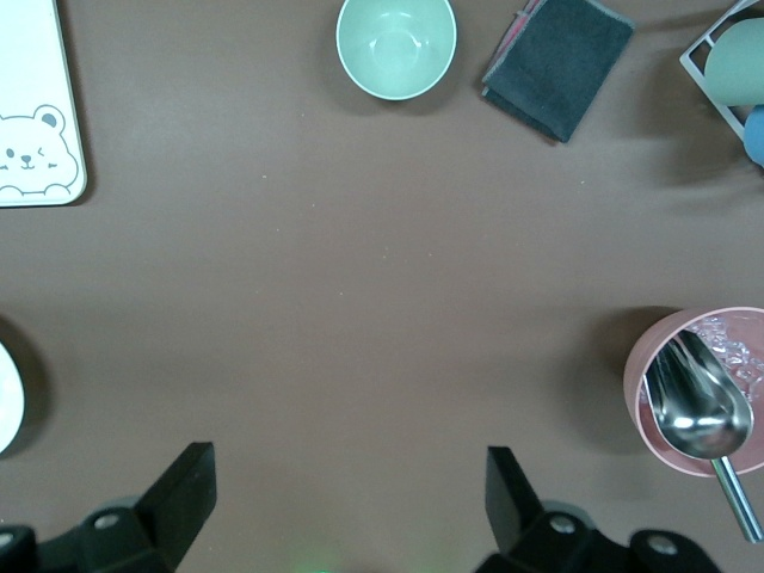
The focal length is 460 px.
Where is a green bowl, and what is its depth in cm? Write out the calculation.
Location: (396, 44)
Edge pixels: (338, 50), (454, 50)
Apparent size = 454 - 338 = 116 px
Actual size ~ 12.1 cm
Distance from the camera = focal length * actual size / apparent size = 460 * 12.1 / 116 = 48.0 cm
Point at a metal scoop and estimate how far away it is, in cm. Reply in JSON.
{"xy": [704, 414], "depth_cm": 51.6}
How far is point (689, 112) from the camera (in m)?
0.523
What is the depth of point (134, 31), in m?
0.509
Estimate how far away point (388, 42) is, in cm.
50.1
